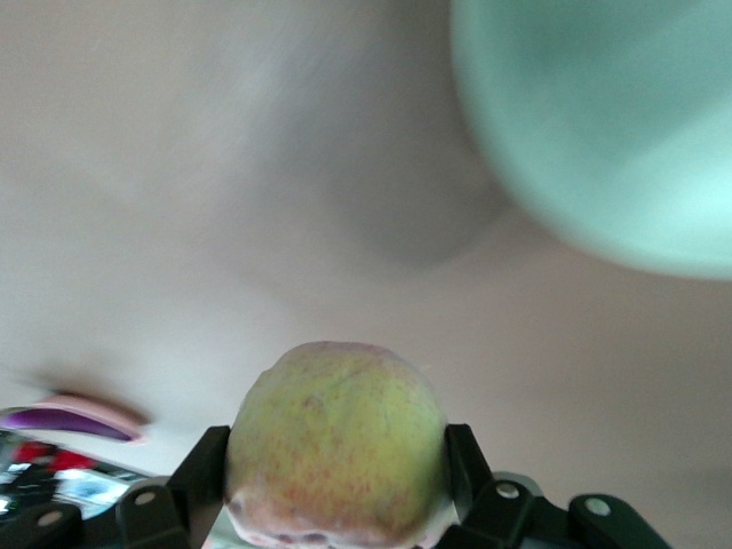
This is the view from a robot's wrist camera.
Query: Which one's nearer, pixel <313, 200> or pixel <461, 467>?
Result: Pixel <461, 467>
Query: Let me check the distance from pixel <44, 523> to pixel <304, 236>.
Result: 20.2 cm
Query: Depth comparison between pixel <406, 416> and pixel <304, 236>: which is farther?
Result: Pixel <304, 236>
